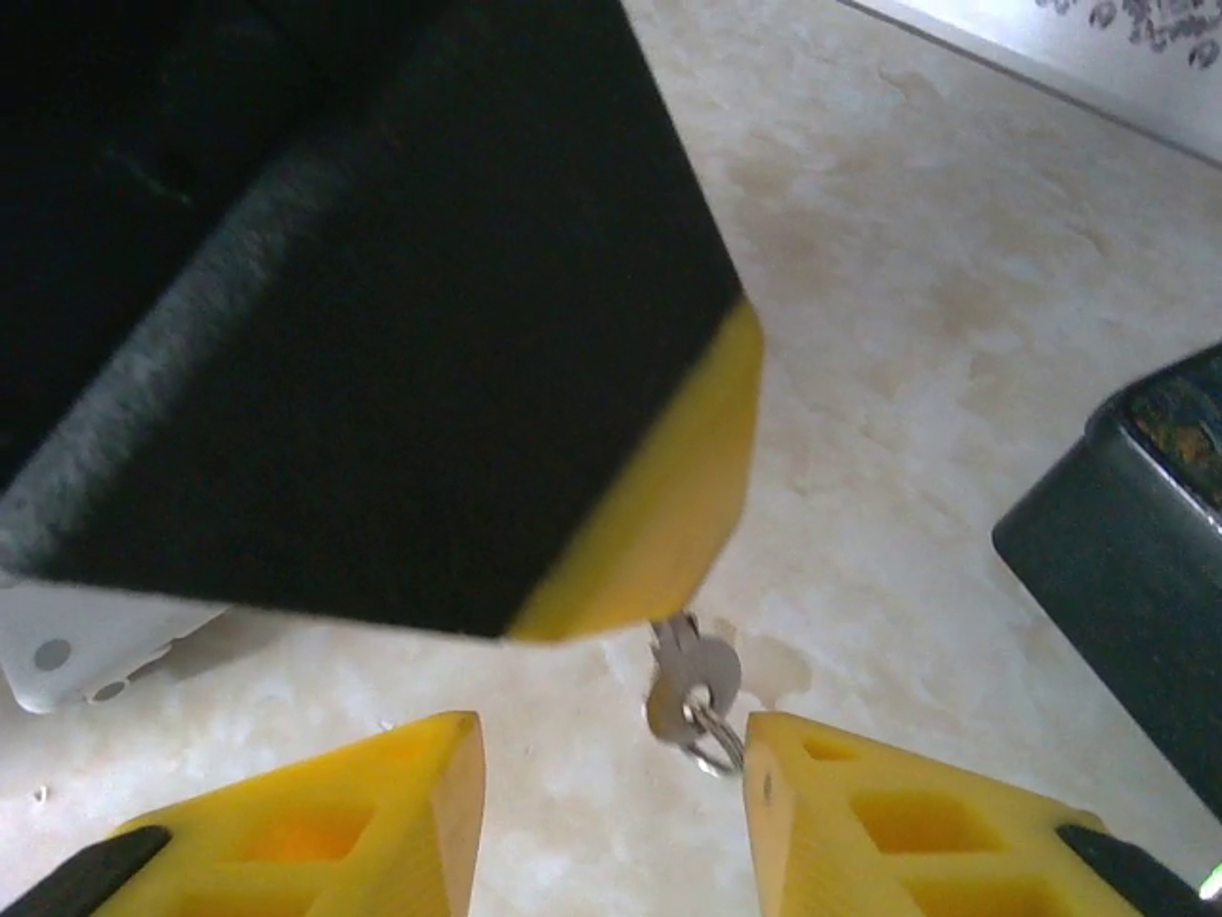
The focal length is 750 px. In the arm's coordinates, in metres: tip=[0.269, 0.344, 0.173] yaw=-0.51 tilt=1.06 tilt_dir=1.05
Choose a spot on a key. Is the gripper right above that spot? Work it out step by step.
Key: at (692, 684)
Spot straight below the gripper: (616, 750)
Offset right in the picture ≈ 0.011 m
Offset up in the picture ≈ 0.009 m
Picture right, in the arm's axes = (cos(yaw), sin(yaw)) = (cos(-0.51), sin(-0.51)) = (0.873, -0.488)
Picture up, in the arm's axes = (-sin(yaw), cos(yaw)) = (0.488, 0.873)
Move = offset right × picture right + offset up × picture up = 0.011 × (0.873, -0.488) + 0.009 × (0.488, 0.873) = (0.014, 0.002) m
Target = tip + move = (0.269, 0.344) + (0.014, 0.002) = (0.283, 0.346) m
Distance to move = √(0.014² + 0.002²) = 0.014 m
Lined up (within 0.02 m)? 0.014 < 0.02, so yes
